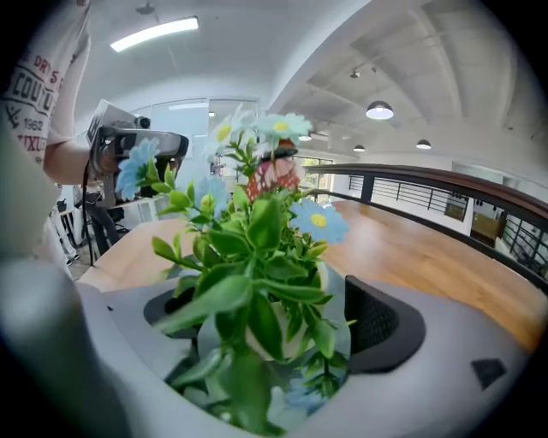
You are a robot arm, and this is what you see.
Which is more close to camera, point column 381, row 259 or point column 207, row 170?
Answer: point column 381, row 259
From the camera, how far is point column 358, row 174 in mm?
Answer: 723
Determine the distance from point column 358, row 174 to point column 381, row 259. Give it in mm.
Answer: 707
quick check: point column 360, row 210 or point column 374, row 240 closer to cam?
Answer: point column 374, row 240
